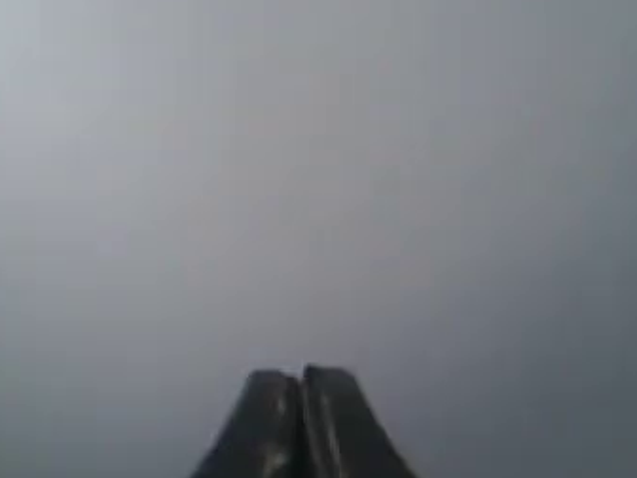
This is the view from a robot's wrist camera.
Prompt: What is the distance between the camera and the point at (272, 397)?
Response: roughly 108 mm

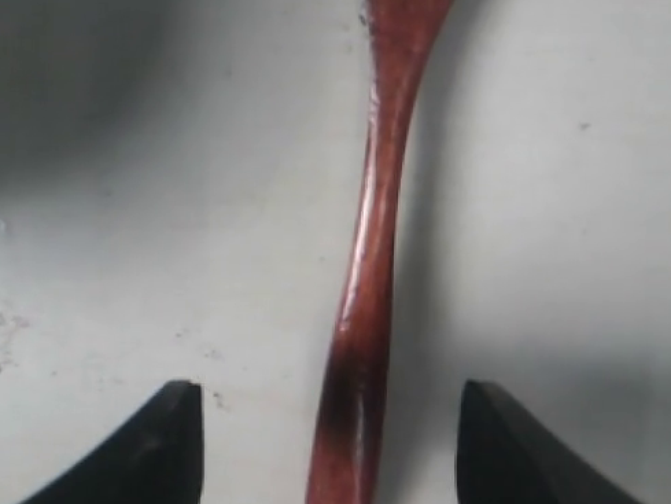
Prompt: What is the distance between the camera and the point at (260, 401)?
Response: roughly 158 mm

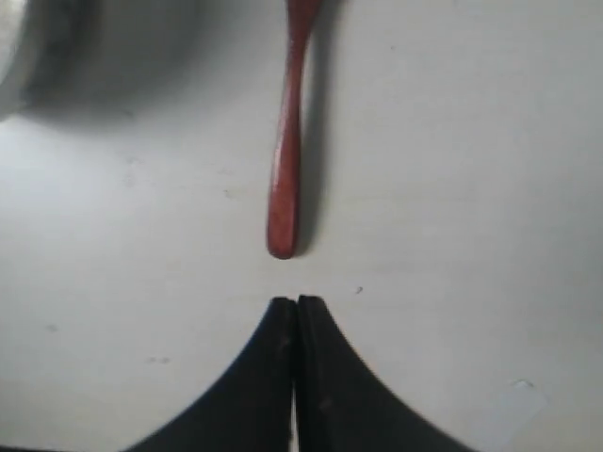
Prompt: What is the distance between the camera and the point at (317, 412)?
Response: roughly 69 mm

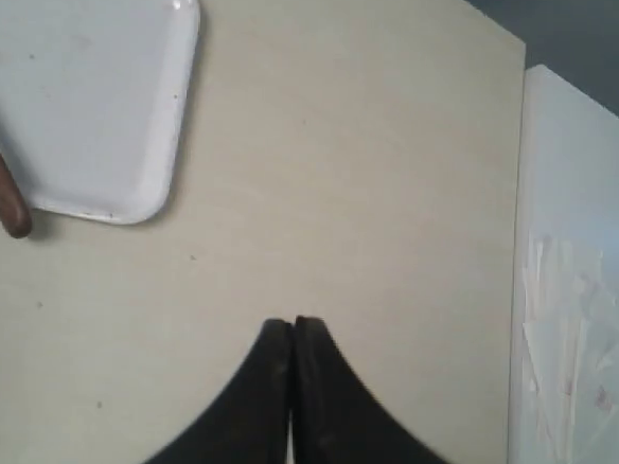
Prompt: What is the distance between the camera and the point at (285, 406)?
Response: roughly 84 mm

